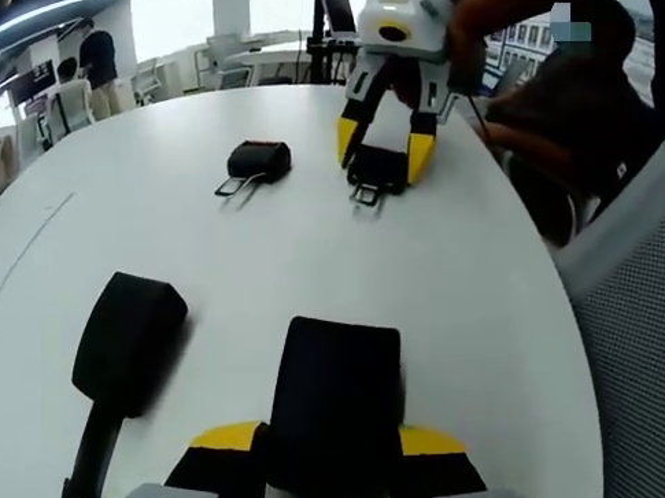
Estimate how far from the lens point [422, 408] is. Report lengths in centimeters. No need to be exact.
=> Approx. 12 cm
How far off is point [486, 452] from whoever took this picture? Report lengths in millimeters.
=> Approx. 101 mm
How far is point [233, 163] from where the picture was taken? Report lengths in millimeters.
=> Approx. 249 mm
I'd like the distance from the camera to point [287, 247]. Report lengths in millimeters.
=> Approx. 197 mm
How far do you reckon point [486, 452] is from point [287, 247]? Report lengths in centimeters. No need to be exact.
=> Approx. 17 cm
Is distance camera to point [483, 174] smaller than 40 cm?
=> Yes
